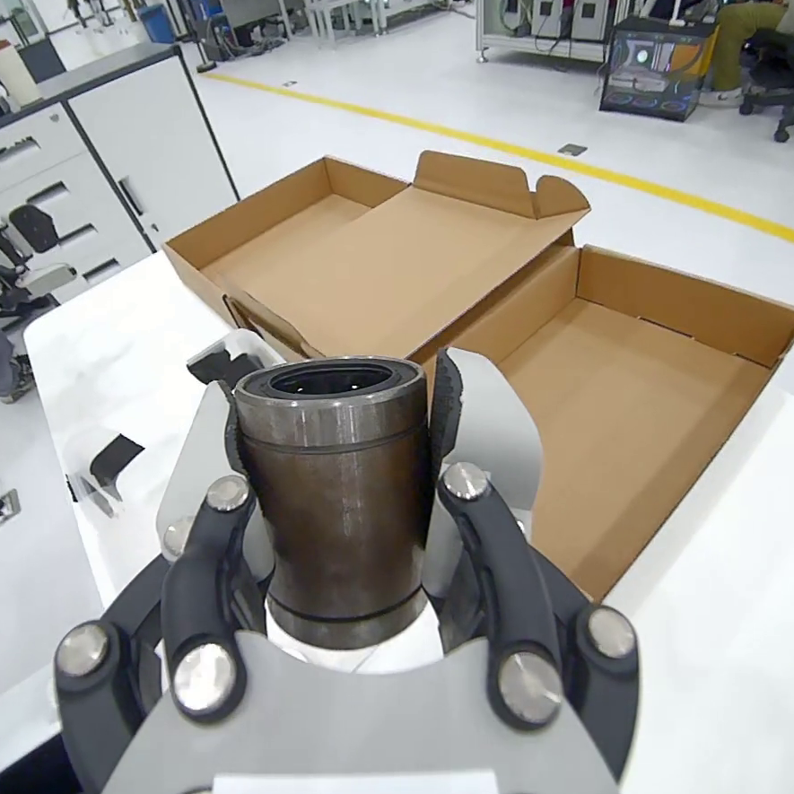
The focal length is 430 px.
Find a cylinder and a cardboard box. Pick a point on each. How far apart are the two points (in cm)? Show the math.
Cylinder: pixel (335, 442), depth ≈ 9.5 cm
Cardboard box: pixel (634, 366), depth ≈ 42.3 cm
Difference across the image ≈ 27.0 cm
Depth difference = 42.3 − 9.5 = 32.8 cm
Distance = √(difference across the image² + depth difference²) = √(27.0² + 32.8²) = 42.5 cm
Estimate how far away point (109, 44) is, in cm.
488.5
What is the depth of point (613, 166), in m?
2.019
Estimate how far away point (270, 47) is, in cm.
468.6
